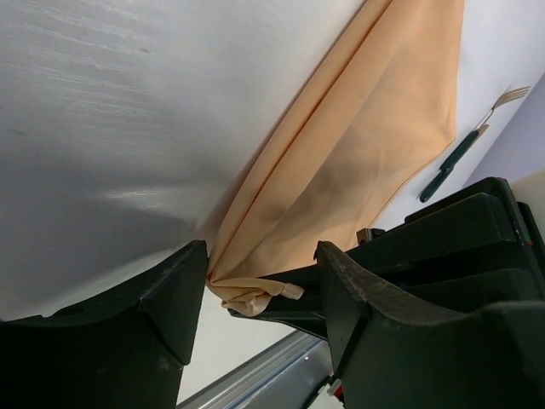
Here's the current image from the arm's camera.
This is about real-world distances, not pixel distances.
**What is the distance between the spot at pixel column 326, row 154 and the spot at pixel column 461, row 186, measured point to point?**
about 27.9 inches

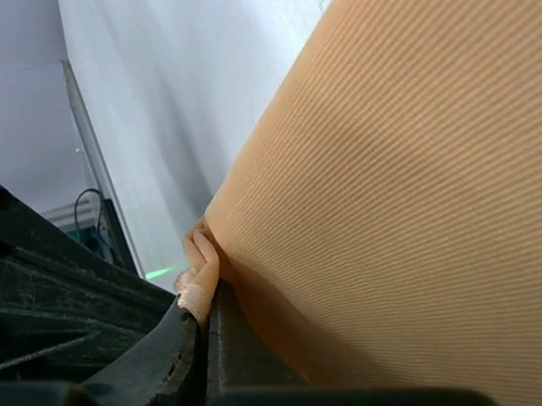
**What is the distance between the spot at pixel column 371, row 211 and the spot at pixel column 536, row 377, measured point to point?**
about 1.3 inches

